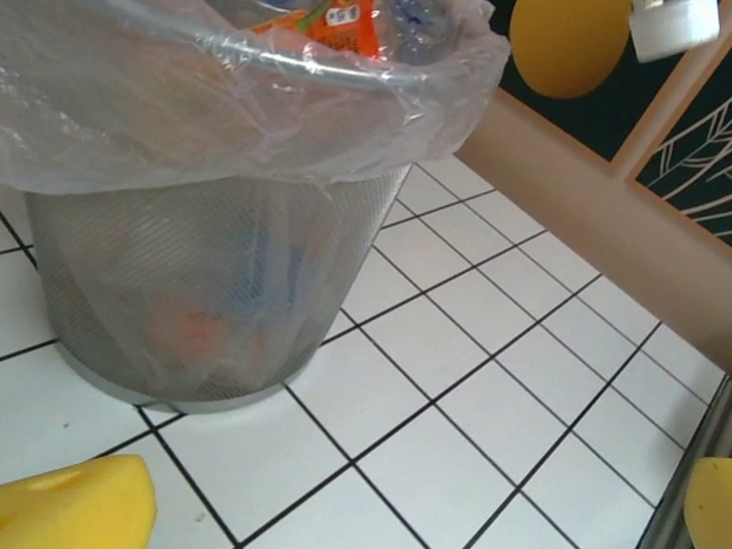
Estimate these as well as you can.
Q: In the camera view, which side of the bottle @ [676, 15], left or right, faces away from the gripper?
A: right
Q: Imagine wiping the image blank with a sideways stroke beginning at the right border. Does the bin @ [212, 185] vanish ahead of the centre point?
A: no
